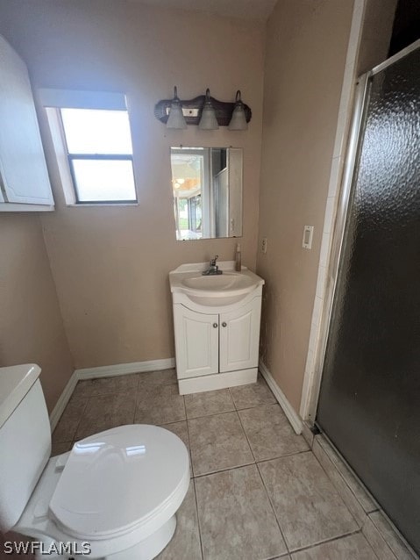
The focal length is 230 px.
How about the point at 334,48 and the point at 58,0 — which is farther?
the point at 58,0

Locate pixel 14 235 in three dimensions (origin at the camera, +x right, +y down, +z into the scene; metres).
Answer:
(-1.08, -0.25, 1.28)

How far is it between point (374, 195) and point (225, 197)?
3.38 feet

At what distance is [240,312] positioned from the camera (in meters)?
1.59

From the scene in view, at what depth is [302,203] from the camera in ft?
4.11

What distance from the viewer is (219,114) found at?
5.00 feet

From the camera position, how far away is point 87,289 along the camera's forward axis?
1704mm

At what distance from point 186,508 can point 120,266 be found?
1430 mm

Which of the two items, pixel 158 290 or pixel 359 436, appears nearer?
pixel 359 436

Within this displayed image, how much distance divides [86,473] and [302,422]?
3.78ft

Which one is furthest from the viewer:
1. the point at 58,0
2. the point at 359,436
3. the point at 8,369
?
the point at 58,0

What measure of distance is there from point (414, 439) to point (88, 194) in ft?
7.00

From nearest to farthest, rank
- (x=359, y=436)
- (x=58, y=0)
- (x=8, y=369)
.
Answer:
(x=8, y=369), (x=359, y=436), (x=58, y=0)

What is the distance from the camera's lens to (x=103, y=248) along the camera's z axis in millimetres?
1645

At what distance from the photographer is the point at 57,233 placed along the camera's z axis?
157cm

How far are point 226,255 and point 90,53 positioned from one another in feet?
4.85

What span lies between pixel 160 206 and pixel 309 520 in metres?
1.88

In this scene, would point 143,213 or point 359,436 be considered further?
point 143,213

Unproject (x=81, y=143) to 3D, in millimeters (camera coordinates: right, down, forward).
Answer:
(-871, -922, 1558)

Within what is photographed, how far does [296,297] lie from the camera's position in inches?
53.9

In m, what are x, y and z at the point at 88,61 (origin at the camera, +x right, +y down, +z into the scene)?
(-0.70, -1.27, 1.34)

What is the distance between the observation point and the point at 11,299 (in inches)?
48.0

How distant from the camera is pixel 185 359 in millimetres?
1630
